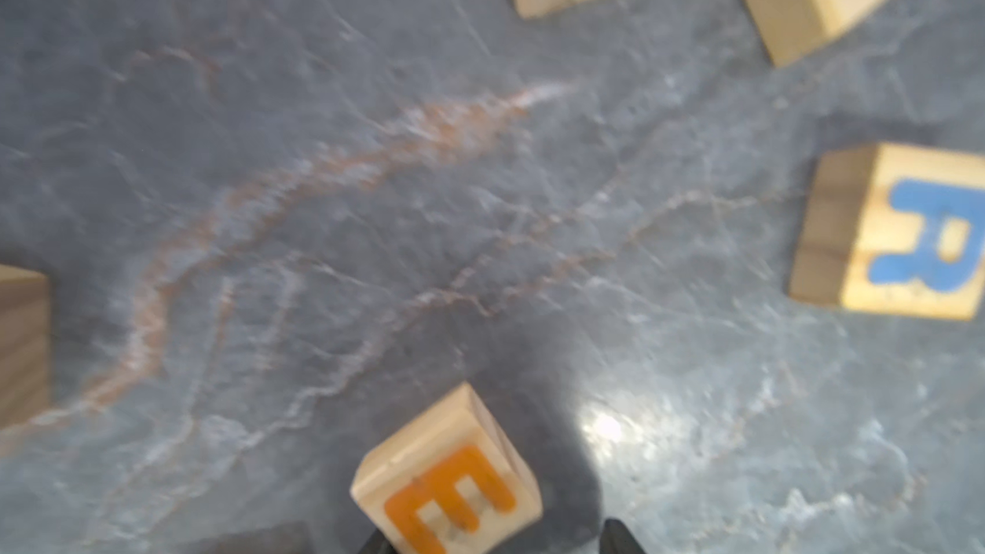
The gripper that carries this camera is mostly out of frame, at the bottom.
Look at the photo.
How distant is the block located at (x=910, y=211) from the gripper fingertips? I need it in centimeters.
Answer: The Euclidean distance from the gripper fingertips to the block located at (x=910, y=211) is 10.9 centimeters.
